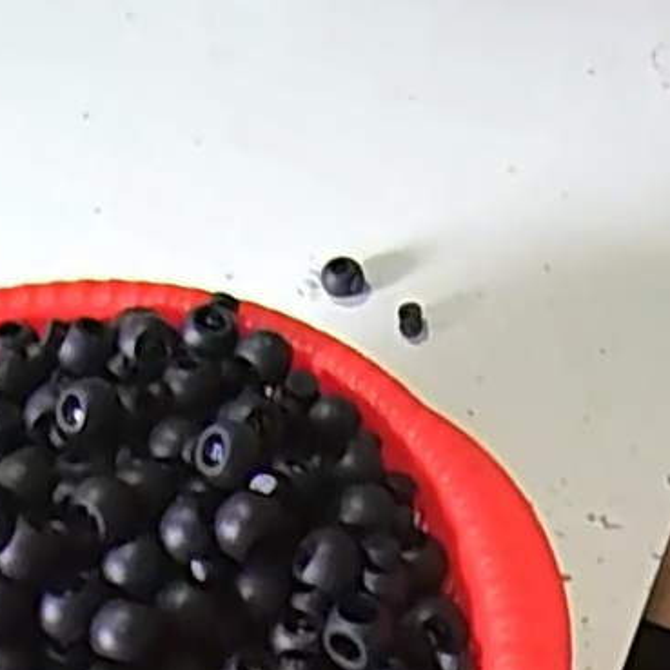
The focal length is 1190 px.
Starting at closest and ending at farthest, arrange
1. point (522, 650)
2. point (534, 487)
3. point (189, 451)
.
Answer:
point (522, 650) → point (189, 451) → point (534, 487)

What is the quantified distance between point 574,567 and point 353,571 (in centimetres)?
12.1

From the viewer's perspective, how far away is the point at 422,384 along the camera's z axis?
414 millimetres

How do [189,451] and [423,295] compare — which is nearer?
[189,451]

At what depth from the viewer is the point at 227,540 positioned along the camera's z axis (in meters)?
0.266

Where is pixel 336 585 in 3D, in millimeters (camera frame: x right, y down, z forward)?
(0, 55, 266)

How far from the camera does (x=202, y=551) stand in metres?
0.269

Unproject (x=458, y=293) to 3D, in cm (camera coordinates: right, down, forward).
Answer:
(4.6, -1.6, 44.1)

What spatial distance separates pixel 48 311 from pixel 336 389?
0.089 m

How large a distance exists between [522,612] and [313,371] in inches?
3.40

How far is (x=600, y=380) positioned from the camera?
41.1cm

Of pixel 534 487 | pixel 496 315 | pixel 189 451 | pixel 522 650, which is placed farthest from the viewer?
pixel 496 315

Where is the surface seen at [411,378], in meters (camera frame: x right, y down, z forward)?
(0.027, 0.015, 0.416)

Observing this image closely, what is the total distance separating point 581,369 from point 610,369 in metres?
0.010

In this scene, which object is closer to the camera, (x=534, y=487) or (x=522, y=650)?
(x=522, y=650)

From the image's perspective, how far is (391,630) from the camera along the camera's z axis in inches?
10.38

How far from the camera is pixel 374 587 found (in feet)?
0.878

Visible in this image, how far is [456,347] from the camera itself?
424mm

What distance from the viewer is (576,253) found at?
0.448 metres

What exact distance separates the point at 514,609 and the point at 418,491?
0.043m

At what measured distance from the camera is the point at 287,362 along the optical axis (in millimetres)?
311

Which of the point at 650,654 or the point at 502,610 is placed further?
the point at 650,654
